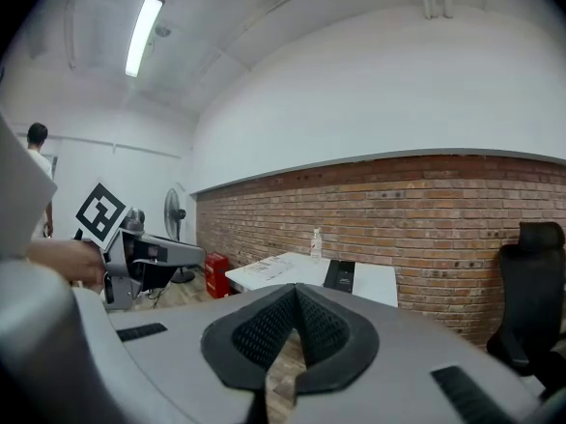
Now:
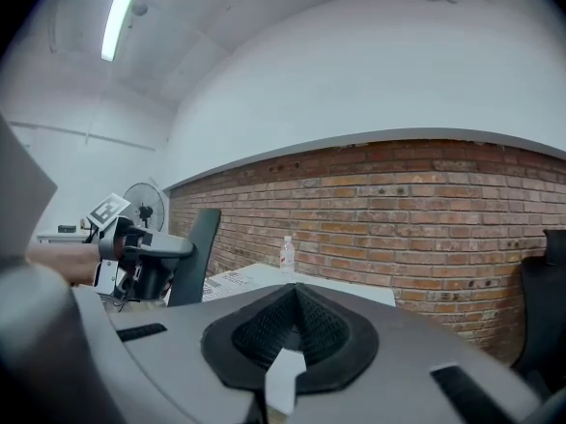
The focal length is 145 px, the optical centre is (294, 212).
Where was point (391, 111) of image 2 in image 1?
[390, 137]
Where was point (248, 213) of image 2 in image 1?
[280, 213]
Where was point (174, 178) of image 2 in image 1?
[201, 183]
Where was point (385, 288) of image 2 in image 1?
[389, 266]
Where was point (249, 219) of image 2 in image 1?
[281, 218]
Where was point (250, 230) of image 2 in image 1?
[282, 226]
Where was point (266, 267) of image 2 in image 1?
[296, 255]
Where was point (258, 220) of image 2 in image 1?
[289, 218]
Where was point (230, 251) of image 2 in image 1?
[263, 244]
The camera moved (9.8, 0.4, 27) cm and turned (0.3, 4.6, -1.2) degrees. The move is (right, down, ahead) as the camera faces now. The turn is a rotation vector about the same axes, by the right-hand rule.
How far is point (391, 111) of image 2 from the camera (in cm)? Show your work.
Match in image 1: (390, 137)
Lens distortion: too large to triangulate
Estimated depth ≈ 46.9 cm
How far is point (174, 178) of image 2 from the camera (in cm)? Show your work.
Match in image 1: (201, 183)
Lens distortion: too large to triangulate
Estimated depth ≈ 162.1 cm
